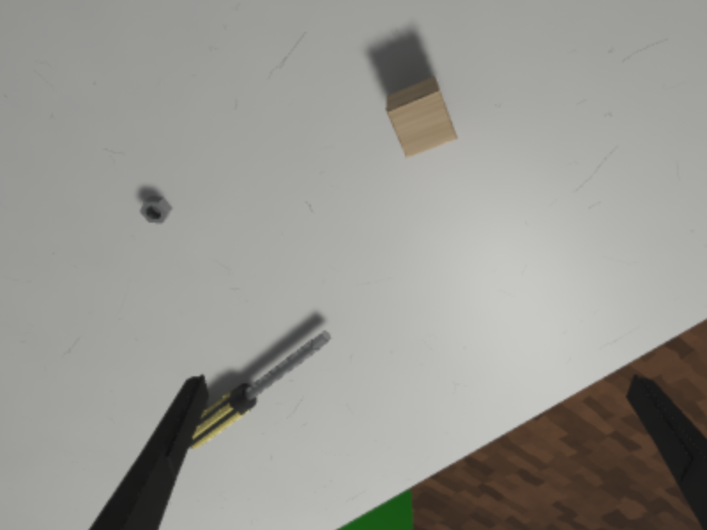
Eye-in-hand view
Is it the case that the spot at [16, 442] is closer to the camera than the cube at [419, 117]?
Nope
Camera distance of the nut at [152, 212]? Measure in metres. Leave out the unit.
0.240
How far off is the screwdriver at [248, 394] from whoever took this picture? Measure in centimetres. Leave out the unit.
30.9
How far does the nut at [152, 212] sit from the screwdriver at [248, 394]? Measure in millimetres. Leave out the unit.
139
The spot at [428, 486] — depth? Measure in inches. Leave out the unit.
65.7
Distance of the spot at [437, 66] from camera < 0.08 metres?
Nope
